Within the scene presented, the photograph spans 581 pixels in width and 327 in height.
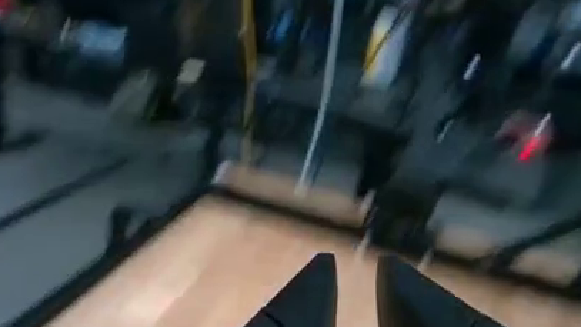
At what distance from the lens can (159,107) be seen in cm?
362.3

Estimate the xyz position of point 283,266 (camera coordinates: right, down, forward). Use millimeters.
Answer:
(-11, 159, 705)

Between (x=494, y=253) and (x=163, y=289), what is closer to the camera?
(x=163, y=289)

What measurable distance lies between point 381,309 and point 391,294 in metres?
0.01

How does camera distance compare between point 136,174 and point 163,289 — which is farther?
point 136,174

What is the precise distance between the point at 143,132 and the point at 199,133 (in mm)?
416

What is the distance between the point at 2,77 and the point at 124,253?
2.57 meters

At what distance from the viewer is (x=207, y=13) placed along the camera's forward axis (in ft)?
10.10

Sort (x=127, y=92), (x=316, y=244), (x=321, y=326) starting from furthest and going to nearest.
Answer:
(x=127, y=92) → (x=316, y=244) → (x=321, y=326)

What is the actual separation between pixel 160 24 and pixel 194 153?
1185 mm

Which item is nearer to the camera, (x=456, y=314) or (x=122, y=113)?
(x=456, y=314)

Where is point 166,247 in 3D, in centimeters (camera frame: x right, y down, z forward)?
(-18.5, 12.7, 69.2)

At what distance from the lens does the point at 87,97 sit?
382.0 cm

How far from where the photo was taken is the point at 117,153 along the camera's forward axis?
3.10 metres

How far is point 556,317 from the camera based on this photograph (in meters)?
0.71

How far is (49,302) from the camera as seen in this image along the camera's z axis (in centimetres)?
52.1

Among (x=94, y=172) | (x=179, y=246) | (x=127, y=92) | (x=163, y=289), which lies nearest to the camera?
(x=163, y=289)

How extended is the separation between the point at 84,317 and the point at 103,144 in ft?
9.47

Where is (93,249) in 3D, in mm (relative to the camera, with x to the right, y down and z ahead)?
(-865, 380, 2046)

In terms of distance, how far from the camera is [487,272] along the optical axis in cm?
78.3

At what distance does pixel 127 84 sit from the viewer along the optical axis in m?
3.59

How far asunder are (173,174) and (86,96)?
1.40m

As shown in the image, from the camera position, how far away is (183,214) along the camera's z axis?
796 millimetres
